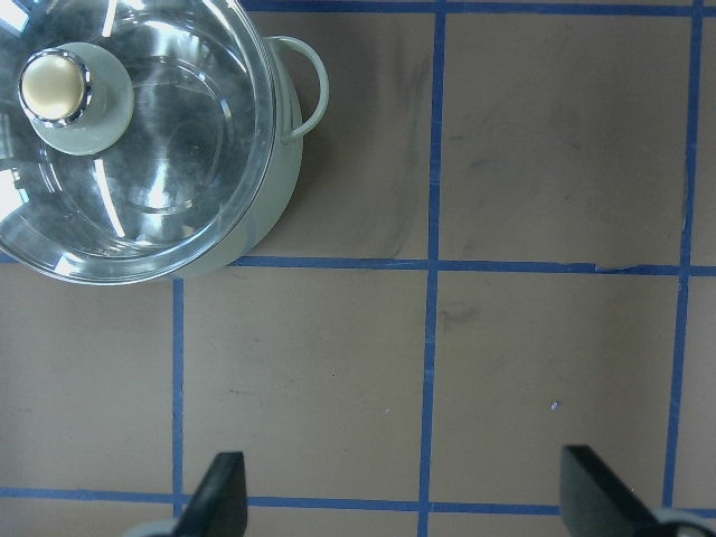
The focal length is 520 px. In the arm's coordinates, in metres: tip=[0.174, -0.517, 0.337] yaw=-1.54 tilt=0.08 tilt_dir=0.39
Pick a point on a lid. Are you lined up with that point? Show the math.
Lid: pixel (85, 148)
Spot straight below the gripper: (385, 323)
Offset right in the image ≈ -0.193 m
Offset up in the image ≈ 0.137 m
Image right, in the arm's axes = (cos(yaw), sin(yaw)) = (cos(-1.54), sin(-1.54)) = (0.031, -1.000)
Image up, in the arm's axes = (-sin(yaw), cos(yaw)) = (1.000, 0.031)
Move = offset right × image right + offset up × image up = -0.193 × (0.031, -1.000) + 0.137 × (1.000, 0.031) = (0.131, 0.197) m
Goal = tip + move = (0.174, -0.517) + (0.131, 0.197) = (0.305, -0.320) m
Distance to move = √(0.131² + 0.197²) = 0.237 m
Lined up (within 0.02 m)? 0.237 ≥ 0.02, so no
